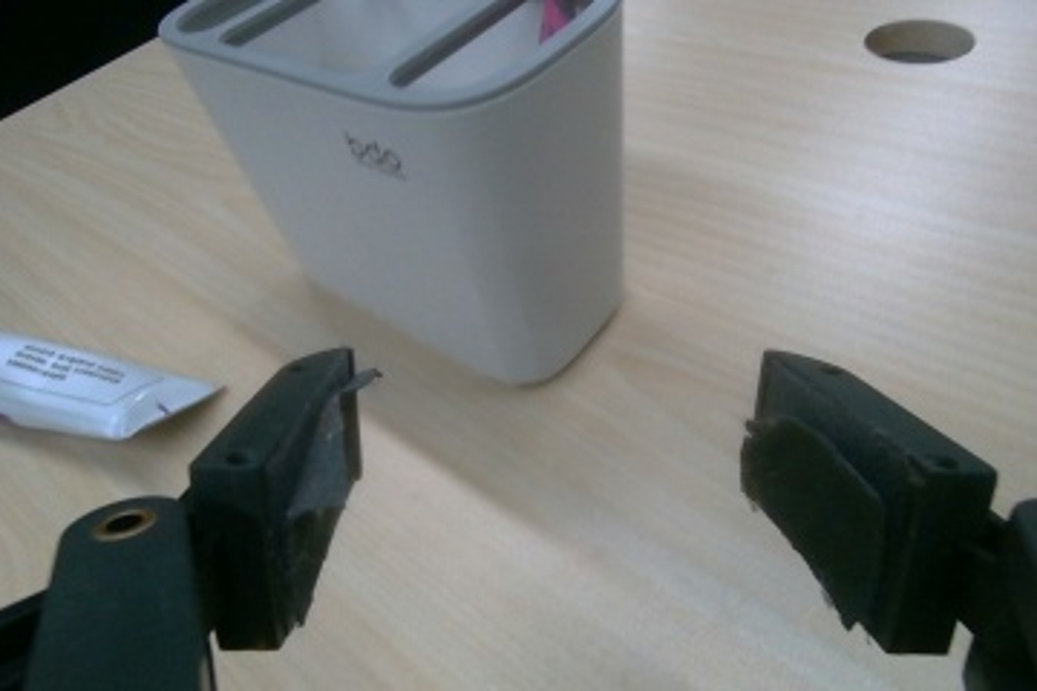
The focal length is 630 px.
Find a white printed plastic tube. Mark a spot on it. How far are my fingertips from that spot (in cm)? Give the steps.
Where the fingertips would meet: pixel (546, 381), depth ≈ 11.2 cm
White printed plastic tube: pixel (56, 387), depth ≈ 22.9 cm
Ahead = object depth - fingertip depth = 22.9 - 11.2 = 11.7 cm
Right of the fingertips ≈ -17.1 cm
Down from the fingertips ≈ 0.9 cm
Straight-line distance = √(ahead² + right² + down²) = √(11.7² + (-17.1)² + 0.9²) = 20.7 cm
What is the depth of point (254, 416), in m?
0.078
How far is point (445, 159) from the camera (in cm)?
14.8
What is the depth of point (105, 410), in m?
0.217
